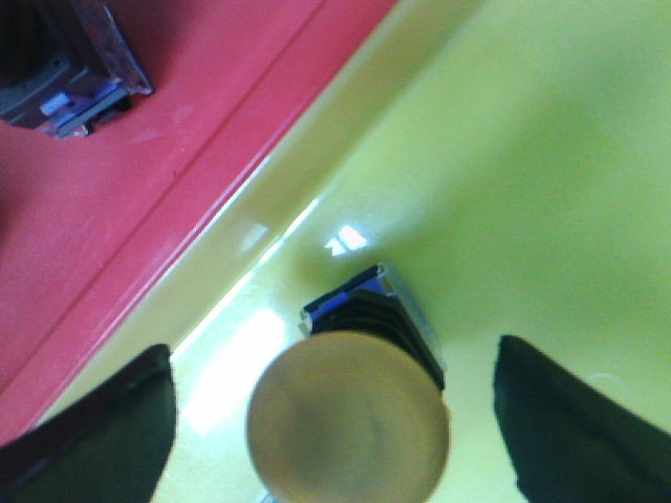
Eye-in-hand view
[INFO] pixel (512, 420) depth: 108mm.
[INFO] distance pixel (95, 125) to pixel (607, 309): 175mm.
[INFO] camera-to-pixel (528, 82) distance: 155mm.
